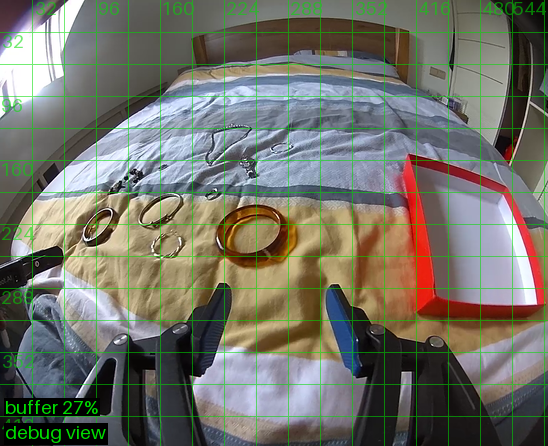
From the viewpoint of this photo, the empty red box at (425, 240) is 15.8 centimeters away.
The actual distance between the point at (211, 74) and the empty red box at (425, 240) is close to 162.9 centimeters.
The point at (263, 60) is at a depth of 114.9 centimeters.
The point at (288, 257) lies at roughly 19.7 centimeters from the camera.
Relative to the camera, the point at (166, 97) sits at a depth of 102.0 centimeters.
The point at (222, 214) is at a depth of 24.6 centimeters.
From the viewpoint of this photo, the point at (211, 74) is 114.0 centimeters away.
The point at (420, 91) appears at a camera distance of 75.5 centimeters.
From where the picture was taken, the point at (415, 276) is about 17.1 centimeters away.
